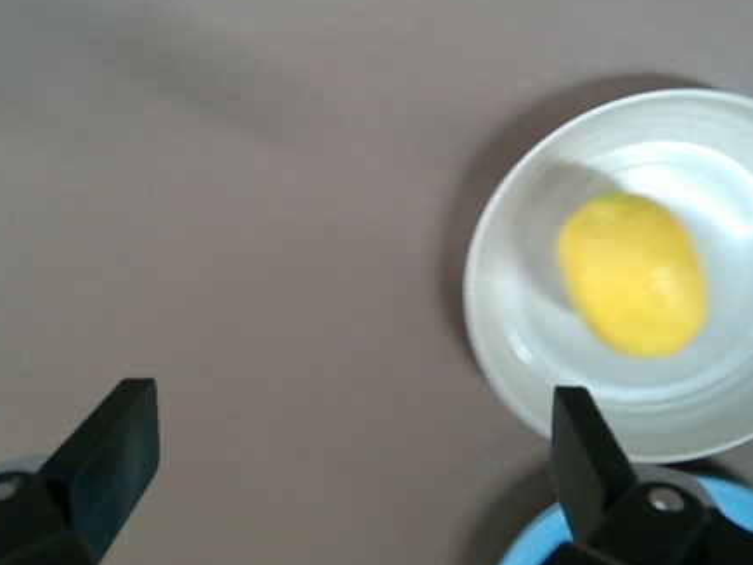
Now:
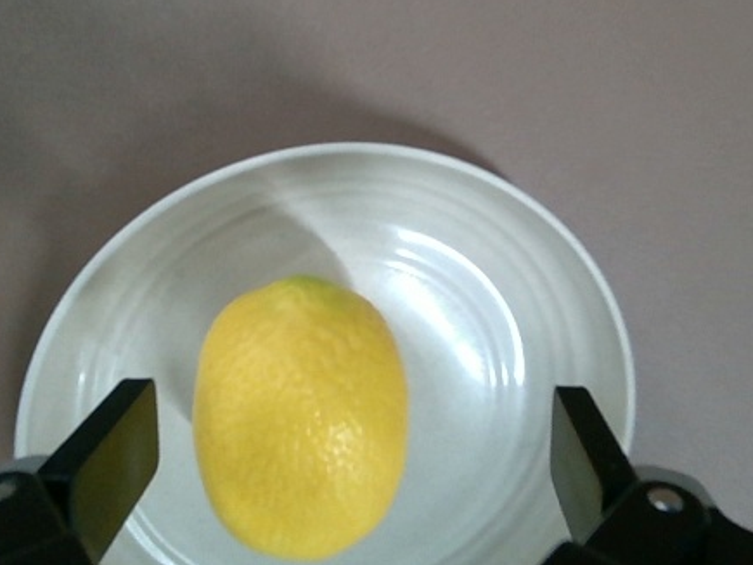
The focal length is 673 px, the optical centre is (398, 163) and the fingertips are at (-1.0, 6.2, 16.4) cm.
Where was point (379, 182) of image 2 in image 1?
[624, 121]
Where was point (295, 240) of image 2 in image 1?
[582, 175]
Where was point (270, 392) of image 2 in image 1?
[611, 262]
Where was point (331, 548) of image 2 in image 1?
[678, 341]
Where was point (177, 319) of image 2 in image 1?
[531, 245]
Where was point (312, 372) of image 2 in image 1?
[631, 244]
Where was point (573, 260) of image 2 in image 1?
out of view
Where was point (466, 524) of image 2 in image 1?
out of view
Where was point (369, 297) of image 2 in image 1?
[643, 192]
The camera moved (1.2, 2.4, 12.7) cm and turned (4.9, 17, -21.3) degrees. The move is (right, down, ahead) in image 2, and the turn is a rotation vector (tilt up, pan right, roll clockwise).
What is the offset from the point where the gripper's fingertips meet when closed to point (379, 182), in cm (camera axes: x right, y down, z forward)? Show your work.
Same point in image 1: (624, 121)
Lens distortion: small
With the camera's turn undone = (624, 121) rotated by (-4.9, -17, 21.3) degrees = (410, 223)
Shift in y = 223 - 182 = 41 px
Pixels from centre = 223 - 163 = 60 px
Depth = (focal length · move down - pixels from centre · move ahead) / shift = (673 · 2.4 - 60 · 12.7) / 41 = (1615.2 - 762) / 41 = 853.2 / 41 = 20.8 cm
Right of the camera = (x - centre x) · depth / focal length = (379 - 398) · 20.8 / 673 = -0.6 cm
Down from the camera = (y - centre y) · depth / focal length = (182 - 163) · 20.8 / 673 = 0.6 cm
From the fingertips = (right, down, depth) - fingertips = (-0.6, 0.6, 20.8) - (-1.0, 6.2, 16.4) = (0.4, -5.6, 4.4) cm
Would the fingertips close on that exact spot? no
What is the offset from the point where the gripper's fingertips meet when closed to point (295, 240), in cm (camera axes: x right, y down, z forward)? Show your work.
Same point in image 1: (582, 175)
Lens distortion: small
With the camera's turn undone = (582, 175) rotated by (-4.9, -17, 21.3) degrees = (356, 259)
Shift in x = 356 - 295 = 61 px
Pixels from centre = 356 - 398 = -42 px
Depth = (focal length · move right - pixels from centre · move ahead) / shift = (673 · 1.2 - (-42) · 12.7) / 61 = (807.6 - (-533.4)) / 61 = 1341 / 61 = 22.0 cm
Right of the camera = (x - centre x) · depth / focal length = (295 - 398) · 22.0 / 673 = -3.4 cm
Down from the camera = (y - centre y) · depth / focal length = (240 - 163) · 22.0 / 673 = 2.5 cm
From the fingertips = (right, down, depth) - fingertips = (-3.4, 2.5, 22.0) - (-1.0, 6.2, 16.4) = (-2.4, -3.7, 5.6) cm
Would the fingertips close on that exact spot? no
